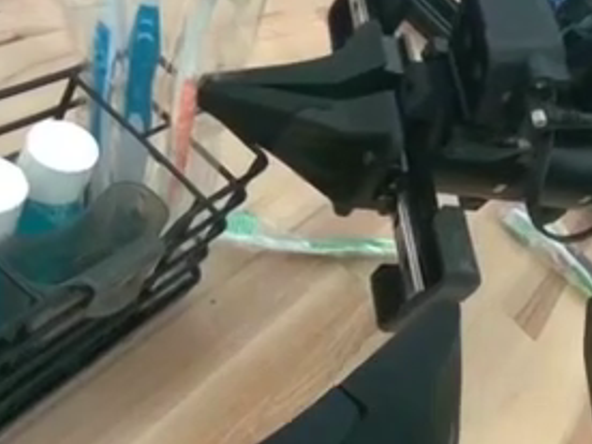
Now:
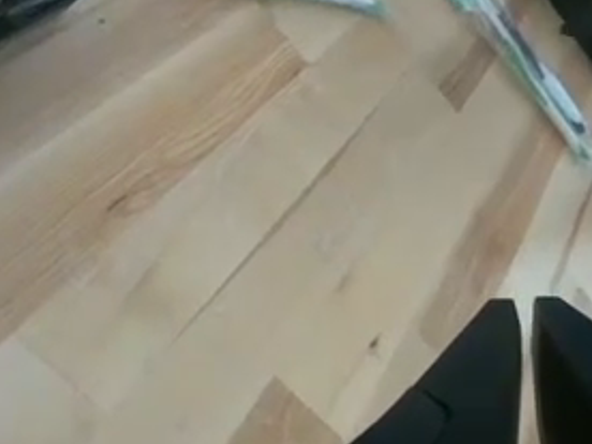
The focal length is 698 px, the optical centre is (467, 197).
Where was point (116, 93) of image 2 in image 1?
[225, 362]
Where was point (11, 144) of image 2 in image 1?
[138, 418]
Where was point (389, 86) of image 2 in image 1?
[466, 325]
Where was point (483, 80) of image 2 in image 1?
[557, 307]
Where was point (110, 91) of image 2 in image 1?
[220, 361]
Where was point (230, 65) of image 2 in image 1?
[322, 324]
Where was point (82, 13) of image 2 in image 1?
[198, 297]
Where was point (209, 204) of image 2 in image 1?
out of view
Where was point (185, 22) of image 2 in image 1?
[282, 292]
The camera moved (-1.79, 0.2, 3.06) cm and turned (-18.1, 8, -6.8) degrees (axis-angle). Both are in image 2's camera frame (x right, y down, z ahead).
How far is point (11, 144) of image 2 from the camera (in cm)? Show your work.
In image 1: (138, 418)
Lens distortion: small
Without the rotation = (138, 418) rotated by (18.1, -8, 6.8) degrees = (14, 152)
Parallax in y = 152 - 144 = 8 px, too small to triangulate
Depth by eye ≈ 25.5 cm
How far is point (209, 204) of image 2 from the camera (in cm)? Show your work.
In image 1: out of view, so can't triangulate
Depth by eye ≈ 30.6 cm
